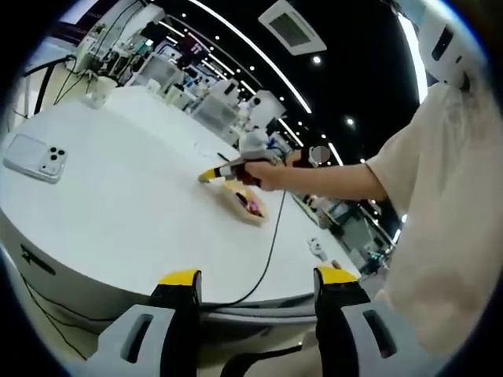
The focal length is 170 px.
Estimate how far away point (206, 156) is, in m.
0.664
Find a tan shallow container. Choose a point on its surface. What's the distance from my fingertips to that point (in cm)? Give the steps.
Where the fingertips would meet: pixel (251, 256), depth ≈ 12.4 cm
Tan shallow container: pixel (245, 216), depth ≈ 47.4 cm
Ahead = object depth - fingertip depth = 47.4 - 12.4 = 35.0 cm
Right of the fingertips ≈ -2.3 cm
Down from the fingertips ≈ 1.9 cm
Straight-line distance = sqrt(ahead^2 + right^2 + down^2) = sqrt(35.0^2 + (-2.3)^2 + 1.9^2) = 35.1 cm
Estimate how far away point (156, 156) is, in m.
0.374
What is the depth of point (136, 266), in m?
0.155
